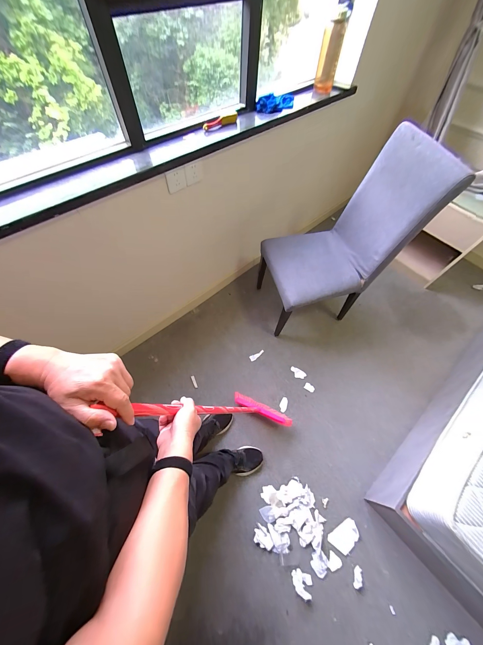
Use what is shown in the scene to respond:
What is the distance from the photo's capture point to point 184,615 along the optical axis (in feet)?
2.855

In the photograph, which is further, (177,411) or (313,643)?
(313,643)

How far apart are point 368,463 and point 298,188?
177.3cm

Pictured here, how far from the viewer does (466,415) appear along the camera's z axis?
1048 mm

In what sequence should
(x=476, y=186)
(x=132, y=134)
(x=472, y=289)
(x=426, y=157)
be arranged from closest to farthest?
(x=132, y=134), (x=426, y=157), (x=476, y=186), (x=472, y=289)

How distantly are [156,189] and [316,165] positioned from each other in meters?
1.356

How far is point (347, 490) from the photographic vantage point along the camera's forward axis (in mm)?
1134

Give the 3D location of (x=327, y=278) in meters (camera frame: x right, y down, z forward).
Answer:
(0.446, -0.229, 1.216)

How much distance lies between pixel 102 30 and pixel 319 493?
6.100ft

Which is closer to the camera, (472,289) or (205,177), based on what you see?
(205,177)

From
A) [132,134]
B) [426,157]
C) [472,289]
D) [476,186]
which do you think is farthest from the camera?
[472,289]

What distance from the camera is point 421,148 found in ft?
3.087

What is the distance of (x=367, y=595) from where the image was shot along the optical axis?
95.7cm

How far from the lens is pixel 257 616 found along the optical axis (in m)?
0.922

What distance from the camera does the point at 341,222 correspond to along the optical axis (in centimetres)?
133.1

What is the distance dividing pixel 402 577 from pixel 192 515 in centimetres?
111.2

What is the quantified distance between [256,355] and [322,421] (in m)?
0.527

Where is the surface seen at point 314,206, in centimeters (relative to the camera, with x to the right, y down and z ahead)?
(60.1, -96.1, 193.5)

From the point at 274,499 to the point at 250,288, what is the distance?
1259 mm

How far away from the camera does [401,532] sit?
0.976 metres

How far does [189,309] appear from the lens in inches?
60.97

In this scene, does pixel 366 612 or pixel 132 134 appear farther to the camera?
pixel 366 612

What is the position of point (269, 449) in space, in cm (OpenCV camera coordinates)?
(14.3, 66.9, 119.4)
